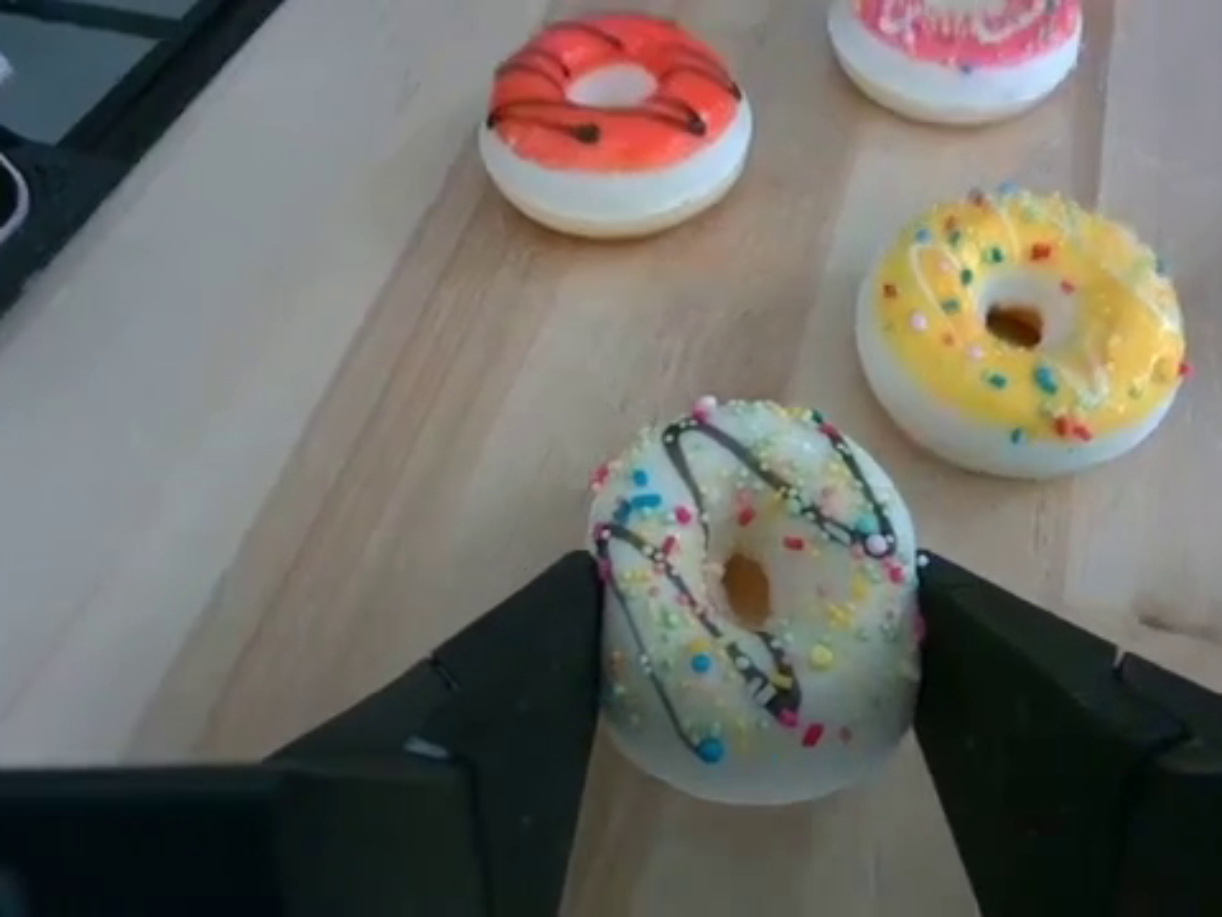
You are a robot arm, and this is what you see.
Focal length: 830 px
Tell me how wide the tiny white donut at (752, 599) is.

3.5 centimeters wide.

What depth would a depth sensor at the camera report for the tiny white donut at (752, 599)?

The depth is 10.0 centimeters.

